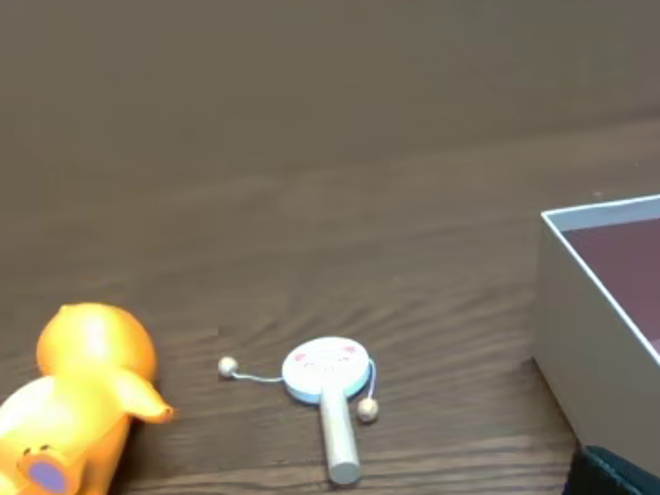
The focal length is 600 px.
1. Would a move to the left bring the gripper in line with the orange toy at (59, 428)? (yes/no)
yes
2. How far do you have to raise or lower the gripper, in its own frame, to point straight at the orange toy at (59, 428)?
Down 10.1 cm.
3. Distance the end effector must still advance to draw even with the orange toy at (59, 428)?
Approximately 12.0 cm.
